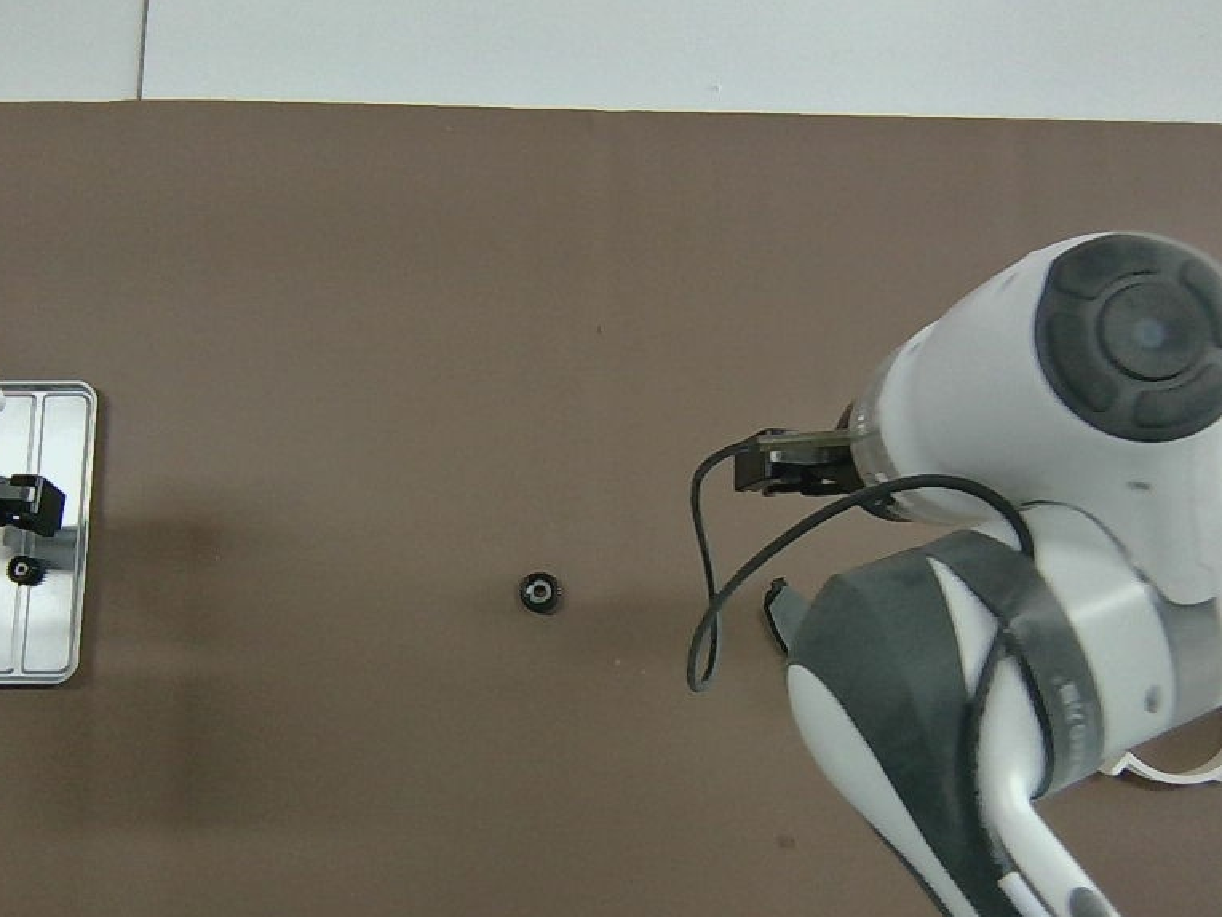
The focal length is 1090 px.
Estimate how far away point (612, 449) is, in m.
0.89
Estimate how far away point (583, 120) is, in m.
0.93
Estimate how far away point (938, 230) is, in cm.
92.3
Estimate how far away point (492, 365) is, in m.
0.90
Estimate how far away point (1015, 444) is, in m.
0.37
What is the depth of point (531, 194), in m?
0.93
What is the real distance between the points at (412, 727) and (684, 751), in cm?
21.4
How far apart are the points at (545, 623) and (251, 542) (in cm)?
24.6
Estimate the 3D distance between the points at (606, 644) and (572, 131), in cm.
43.4
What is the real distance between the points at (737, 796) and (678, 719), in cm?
7.5
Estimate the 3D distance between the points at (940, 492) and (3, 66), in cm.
89.3
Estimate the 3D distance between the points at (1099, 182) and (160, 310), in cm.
79.3
